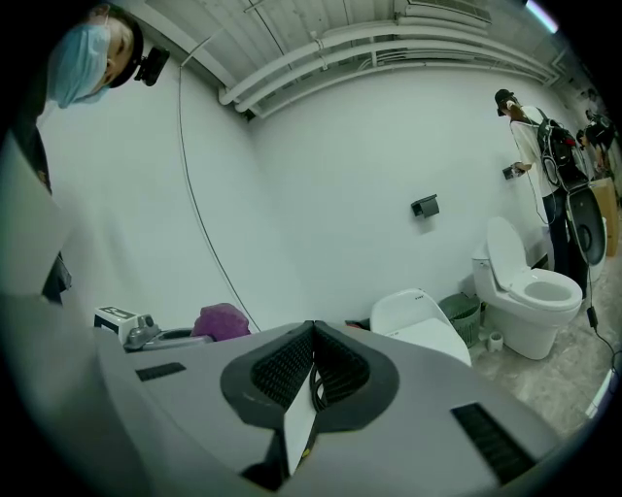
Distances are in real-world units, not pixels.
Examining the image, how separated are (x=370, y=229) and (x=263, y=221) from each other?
809mm

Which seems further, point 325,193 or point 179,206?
point 325,193

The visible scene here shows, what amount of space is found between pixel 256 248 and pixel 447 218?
4.656 feet

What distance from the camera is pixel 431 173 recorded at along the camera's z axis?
0.903m

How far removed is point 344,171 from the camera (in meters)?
1.093

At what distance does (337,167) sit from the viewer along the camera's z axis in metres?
1.105

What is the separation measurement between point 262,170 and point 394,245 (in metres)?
1.344

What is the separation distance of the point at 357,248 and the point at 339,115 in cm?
121.3

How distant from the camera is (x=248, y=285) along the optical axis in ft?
2.319

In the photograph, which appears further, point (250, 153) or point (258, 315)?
point (250, 153)

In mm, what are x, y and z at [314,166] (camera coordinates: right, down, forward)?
(18, -690, 1156)

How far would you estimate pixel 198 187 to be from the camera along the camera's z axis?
60.1 centimetres

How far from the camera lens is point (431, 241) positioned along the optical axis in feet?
3.087

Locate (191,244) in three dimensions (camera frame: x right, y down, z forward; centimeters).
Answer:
(-49.3, -1.3, 50.4)

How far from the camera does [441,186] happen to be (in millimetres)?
889

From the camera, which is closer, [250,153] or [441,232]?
[441,232]

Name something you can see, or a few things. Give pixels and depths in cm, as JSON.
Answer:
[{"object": "closed toilet", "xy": [418, 320], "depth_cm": 66.2}]

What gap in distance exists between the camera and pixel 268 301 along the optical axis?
31.39 inches
